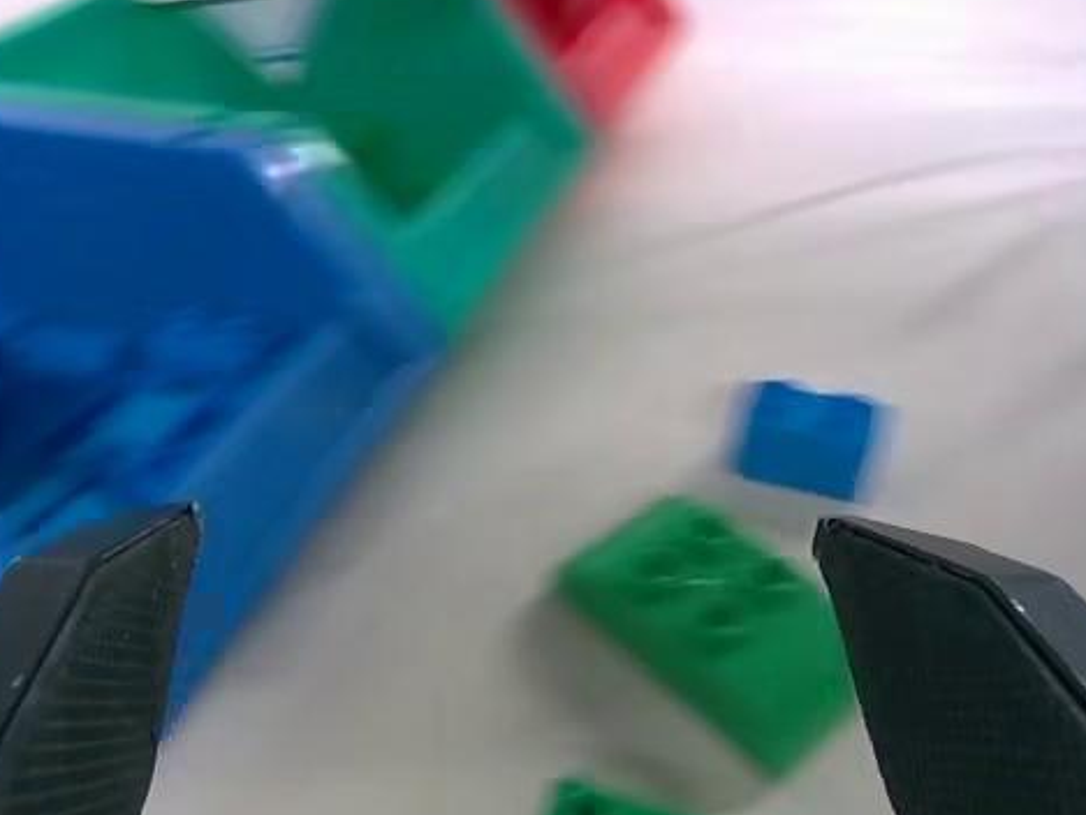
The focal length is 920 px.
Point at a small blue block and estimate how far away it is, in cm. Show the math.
Pixel: (804, 441)
Edges: (744, 427), (871, 452)
Size in pixels = sqrt((871 - 744)**2 + (452 - 427)**2) = 129 px
Physical size ~ 2.9 cm
Distance = focal length * physical size / size in pixels = 920 * 2.9 / 129 = 20.7 cm
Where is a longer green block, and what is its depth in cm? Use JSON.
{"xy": [450, 209], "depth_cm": 23.8}
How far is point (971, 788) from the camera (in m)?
0.07
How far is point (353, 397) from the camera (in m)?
0.21
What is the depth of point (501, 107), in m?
0.30
